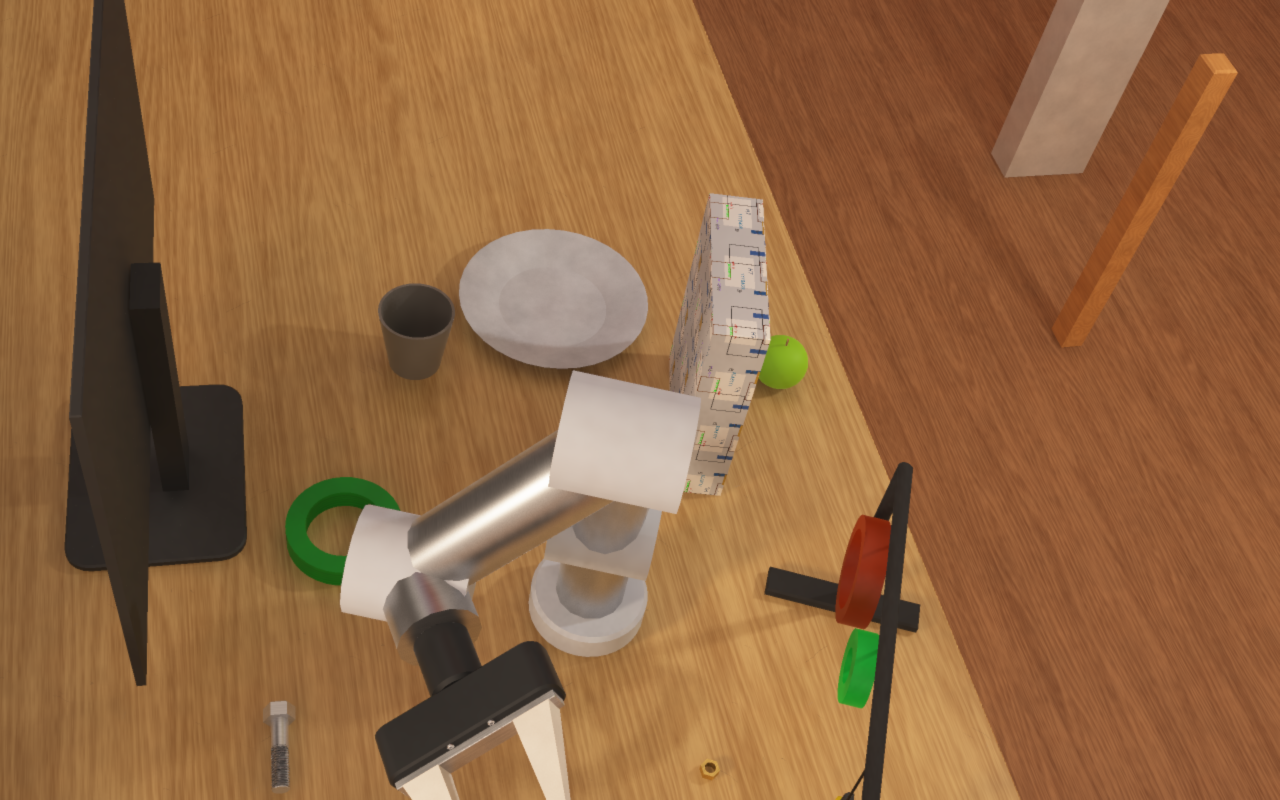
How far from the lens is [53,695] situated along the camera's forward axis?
1315 millimetres

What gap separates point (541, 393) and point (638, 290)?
0.189 m

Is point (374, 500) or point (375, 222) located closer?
point (374, 500)

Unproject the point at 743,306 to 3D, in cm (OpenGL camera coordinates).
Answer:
(9.9, 8.9, -139.3)

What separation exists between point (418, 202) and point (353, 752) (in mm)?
726

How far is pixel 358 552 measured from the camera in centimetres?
112.1

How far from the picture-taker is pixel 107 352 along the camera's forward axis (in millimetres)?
1095

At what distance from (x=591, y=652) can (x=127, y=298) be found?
538 millimetres

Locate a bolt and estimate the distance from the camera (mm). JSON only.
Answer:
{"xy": [279, 742], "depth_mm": 1297}

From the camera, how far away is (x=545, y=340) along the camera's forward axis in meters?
1.665

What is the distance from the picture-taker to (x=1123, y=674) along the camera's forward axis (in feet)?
7.536

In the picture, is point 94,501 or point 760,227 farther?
point 760,227

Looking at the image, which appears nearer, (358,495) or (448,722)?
(448,722)

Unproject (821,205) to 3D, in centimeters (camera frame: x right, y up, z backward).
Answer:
(36.1, 38.7, -289.5)

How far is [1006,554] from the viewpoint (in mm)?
2413

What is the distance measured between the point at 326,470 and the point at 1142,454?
5.365ft

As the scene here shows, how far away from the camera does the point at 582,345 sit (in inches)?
65.56

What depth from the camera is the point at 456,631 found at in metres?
1.101
